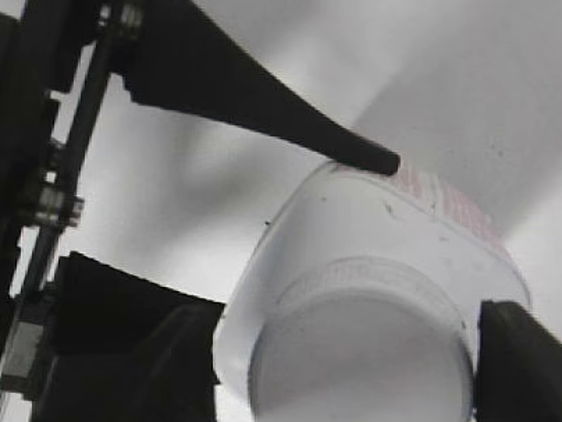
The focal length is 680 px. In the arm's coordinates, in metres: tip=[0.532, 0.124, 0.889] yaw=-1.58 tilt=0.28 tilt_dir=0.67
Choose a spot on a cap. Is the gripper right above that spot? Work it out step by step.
Cap: pixel (360, 394)
Where the gripper would land: (345, 355)
Error right in the image ~ 0.004 m
Error up in the image ~ -0.004 m
Image right, in the arm's axes = (cos(yaw), sin(yaw)) = (cos(-1.58), sin(-1.58)) = (-0.009, -1.000)
Image up, in the arm's axes = (-sin(yaw), cos(yaw)) = (1.000, -0.009)
Move = error right * image right + error up * image up = 0.004 * (-0.009, -1.000) + (-0.004) * (1.000, -0.009) = (-0.004, -0.004) m
Target = tip + move = (0.532, 0.124) + (-0.004, -0.004) = (0.528, 0.120) m
Distance to move = sqrt((-0.004)**2 + (-0.004)**2) = 0.006 m
Lined up (within 0.02 m)? 0.006 < 0.02, so yes
